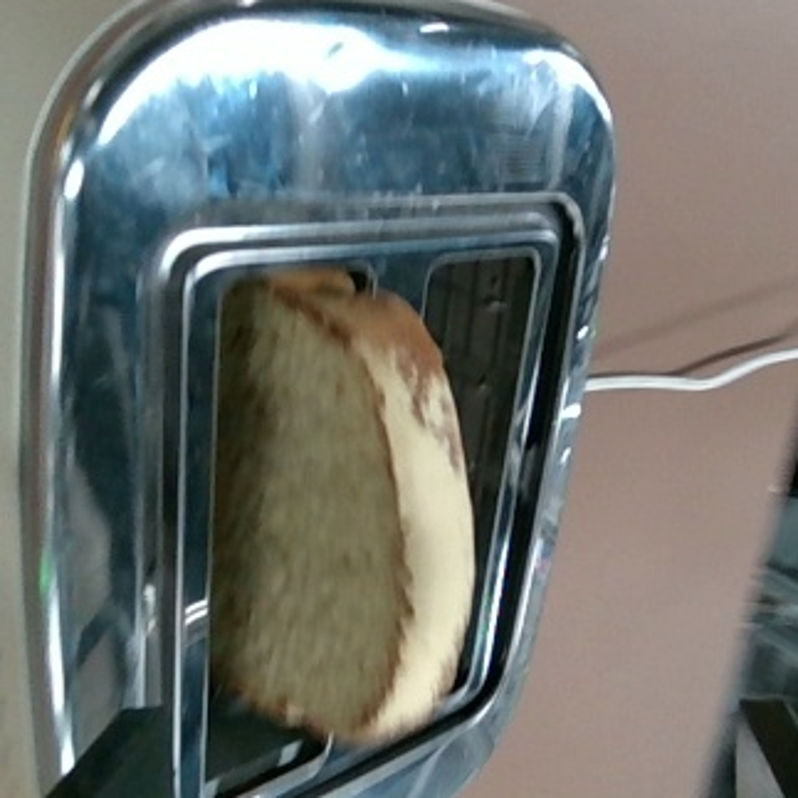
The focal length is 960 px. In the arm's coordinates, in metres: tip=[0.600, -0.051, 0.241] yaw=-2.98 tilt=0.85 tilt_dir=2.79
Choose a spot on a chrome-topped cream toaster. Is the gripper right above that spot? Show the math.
Chrome-topped cream toaster: pixel (95, 369)
Spot straight below the gripper: (210, 516)
Gap right in the image ≈ -0.020 m
Gap up in the image ≈ 0.049 m
Image right, in the arm's axes = (cos(yaw), sin(yaw)) = (cos(-2.98), sin(-2.98)) = (-0.987, -0.161)
Image up, in the arm's axes = (-sin(yaw), cos(yaw)) = (0.161, -0.987)
Move = gap right × image right + gap up × image up = -0.020 × (-0.987, -0.161) + 0.049 × (0.161, -0.987) = (0.028, -0.045) m
New position = tip + move = (0.600, -0.051) + (0.028, -0.045) = (0.628, -0.096) m
Length of the move = √(0.028² + (-0.045)²) = 0.053 m
Lined up (within 0.02 m)? 0.053 ≥ 0.02, so no
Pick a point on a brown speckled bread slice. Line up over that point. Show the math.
Brown speckled bread slice: pixel (337, 507)
Spot straight below the gripper: (210, 516)
Gap right in the image ≈ 0.017 m
Gap up in the image ≈ 0.006 m
Image right, in the arm's axes = (cos(yaw), sin(yaw)) = (cos(-2.98), sin(-2.98)) = (-0.987, -0.161)
Image up, in the arm's axes = (-sin(yaw), cos(yaw)) = (0.161, -0.987)
Move = gap right × image right + gap up × image up = 0.017 × (-0.987, -0.161) + 0.006 × (0.161, -0.987) = (-0.016, -0.009) m
New position = tip + move = (0.600, -0.051) + (-0.016, -0.009) = (0.584, -0.060) m
Length of the move = √((-0.016)² + (-0.009)²) = 0.018 m
Lined up to begin with (within 0.02 m)? 0.018 < 0.02, so yes
